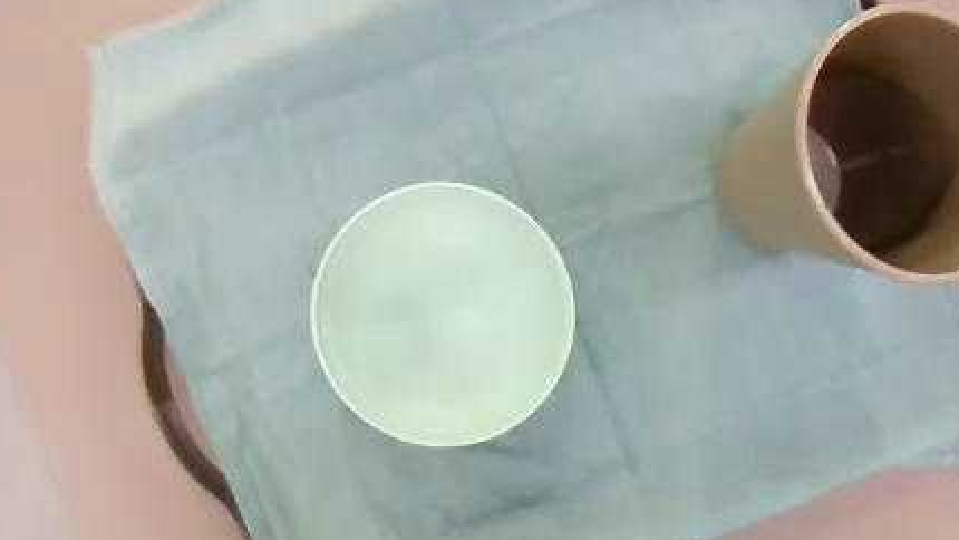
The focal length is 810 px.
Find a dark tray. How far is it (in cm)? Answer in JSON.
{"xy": [161, 407], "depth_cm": 38.4}
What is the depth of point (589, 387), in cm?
39.9
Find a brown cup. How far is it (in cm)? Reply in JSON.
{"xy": [884, 141], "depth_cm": 34.5}
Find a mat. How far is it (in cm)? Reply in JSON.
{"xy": [567, 52], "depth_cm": 37.5}
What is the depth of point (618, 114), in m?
0.38
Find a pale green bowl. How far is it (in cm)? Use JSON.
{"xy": [444, 313], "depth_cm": 39.3}
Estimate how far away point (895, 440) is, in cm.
37.9
